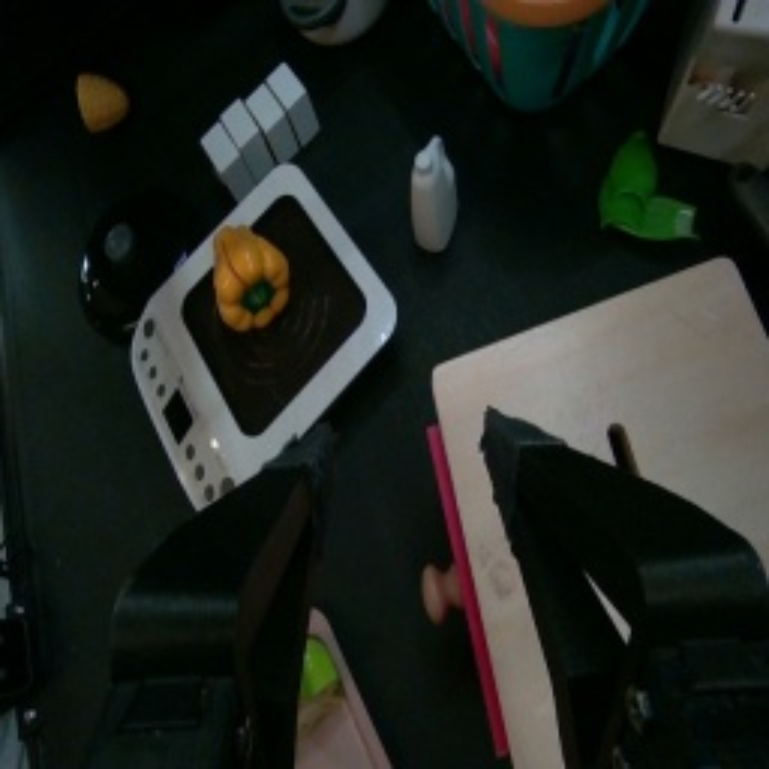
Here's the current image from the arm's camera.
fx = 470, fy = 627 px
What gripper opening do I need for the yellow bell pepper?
48 millimetres.

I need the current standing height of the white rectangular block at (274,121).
33 millimetres.

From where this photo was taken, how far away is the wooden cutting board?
216 millimetres.

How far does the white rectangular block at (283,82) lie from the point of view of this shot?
401 millimetres.

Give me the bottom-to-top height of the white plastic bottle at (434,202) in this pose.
66 millimetres.

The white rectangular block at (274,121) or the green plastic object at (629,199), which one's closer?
The green plastic object.

